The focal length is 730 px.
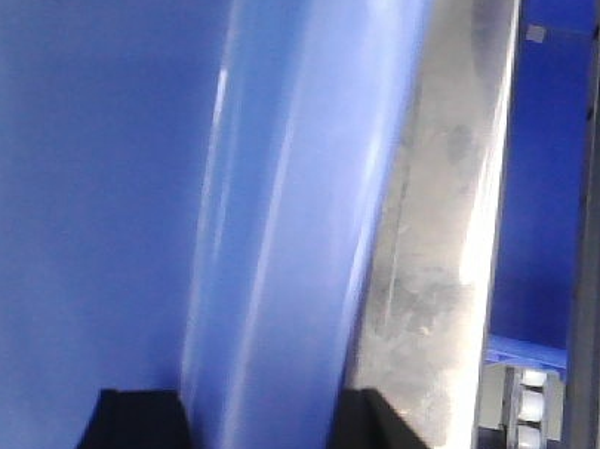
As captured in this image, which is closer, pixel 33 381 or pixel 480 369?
pixel 33 381

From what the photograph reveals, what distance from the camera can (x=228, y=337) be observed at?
9.9 centimetres

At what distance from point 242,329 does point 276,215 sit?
1.5 centimetres

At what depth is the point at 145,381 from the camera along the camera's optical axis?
154 mm

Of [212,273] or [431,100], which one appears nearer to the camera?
[212,273]

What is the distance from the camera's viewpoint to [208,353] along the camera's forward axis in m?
0.123

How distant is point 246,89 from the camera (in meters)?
0.143

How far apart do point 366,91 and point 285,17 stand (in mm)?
44

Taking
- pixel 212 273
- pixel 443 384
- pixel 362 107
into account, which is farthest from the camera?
pixel 443 384

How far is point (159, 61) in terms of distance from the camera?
160mm

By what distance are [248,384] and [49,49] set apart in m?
0.100

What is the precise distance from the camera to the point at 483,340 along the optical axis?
0.655 feet

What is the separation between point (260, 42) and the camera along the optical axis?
140 millimetres

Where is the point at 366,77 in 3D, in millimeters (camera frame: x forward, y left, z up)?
(84, -7, 17)

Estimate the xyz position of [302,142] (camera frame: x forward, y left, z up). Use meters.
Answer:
(0.087, 0.000, 0.010)

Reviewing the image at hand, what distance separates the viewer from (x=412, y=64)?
87 mm

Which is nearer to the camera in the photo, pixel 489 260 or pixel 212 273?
pixel 212 273

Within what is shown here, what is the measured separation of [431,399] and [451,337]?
1.7 cm

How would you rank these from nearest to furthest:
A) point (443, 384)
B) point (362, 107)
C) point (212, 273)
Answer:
1. point (362, 107)
2. point (212, 273)
3. point (443, 384)

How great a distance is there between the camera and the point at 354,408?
105 mm

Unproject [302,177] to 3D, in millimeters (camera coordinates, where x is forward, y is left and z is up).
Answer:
(88, 0, 6)

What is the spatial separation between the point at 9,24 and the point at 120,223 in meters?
0.049
